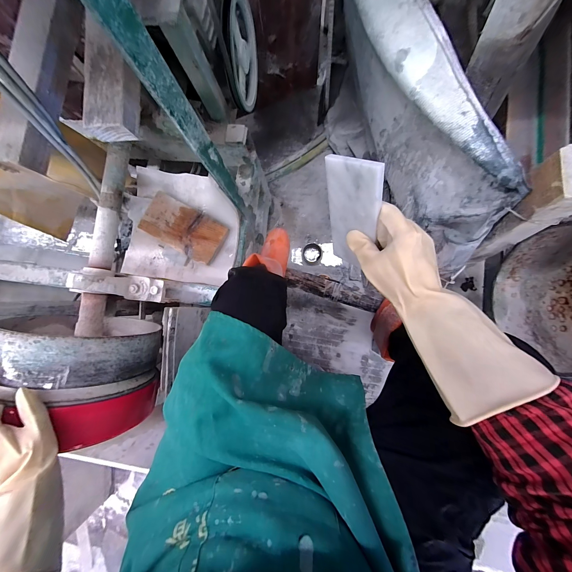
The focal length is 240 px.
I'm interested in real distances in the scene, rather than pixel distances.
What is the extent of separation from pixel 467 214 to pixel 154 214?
2.491ft

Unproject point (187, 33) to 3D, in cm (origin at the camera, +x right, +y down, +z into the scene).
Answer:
(-17.1, -43.8, 42.0)

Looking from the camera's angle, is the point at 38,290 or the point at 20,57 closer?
the point at 20,57

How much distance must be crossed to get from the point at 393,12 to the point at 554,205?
432 millimetres

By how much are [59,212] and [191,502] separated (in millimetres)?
991

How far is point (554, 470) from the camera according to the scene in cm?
17.7

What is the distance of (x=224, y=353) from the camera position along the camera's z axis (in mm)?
317

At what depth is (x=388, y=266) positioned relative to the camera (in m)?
0.26

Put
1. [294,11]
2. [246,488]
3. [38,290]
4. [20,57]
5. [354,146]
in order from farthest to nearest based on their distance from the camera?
[38,290], [354,146], [294,11], [20,57], [246,488]

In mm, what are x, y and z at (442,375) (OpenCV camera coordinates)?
(146, 83, 226)

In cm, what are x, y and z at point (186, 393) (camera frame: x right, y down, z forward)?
(-13.4, 14.5, 32.7)

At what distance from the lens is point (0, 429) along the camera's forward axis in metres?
0.31

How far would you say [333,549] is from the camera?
241mm

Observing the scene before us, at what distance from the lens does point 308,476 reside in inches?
11.72

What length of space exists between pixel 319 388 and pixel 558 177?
454mm

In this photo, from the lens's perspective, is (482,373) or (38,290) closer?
(482,373)

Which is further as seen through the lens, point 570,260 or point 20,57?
point 570,260

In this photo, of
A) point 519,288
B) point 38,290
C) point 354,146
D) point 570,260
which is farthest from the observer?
point 38,290

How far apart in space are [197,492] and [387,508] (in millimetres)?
226

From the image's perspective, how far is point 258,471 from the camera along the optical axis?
0.30 m

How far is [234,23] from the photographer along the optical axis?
48.4 cm

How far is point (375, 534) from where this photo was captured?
0.26 meters

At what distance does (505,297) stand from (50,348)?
87.2 cm
